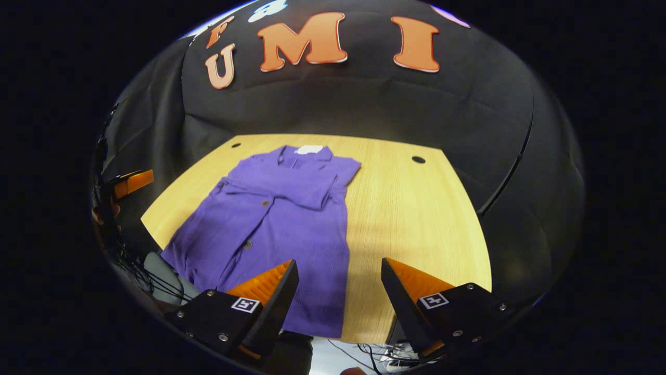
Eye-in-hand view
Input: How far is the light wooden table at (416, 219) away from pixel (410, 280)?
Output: 265 mm
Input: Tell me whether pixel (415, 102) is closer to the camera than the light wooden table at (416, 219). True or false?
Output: false
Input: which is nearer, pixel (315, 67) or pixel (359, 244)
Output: pixel (359, 244)
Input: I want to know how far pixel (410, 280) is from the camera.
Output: 97 mm
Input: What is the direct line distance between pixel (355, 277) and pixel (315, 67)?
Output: 688 mm
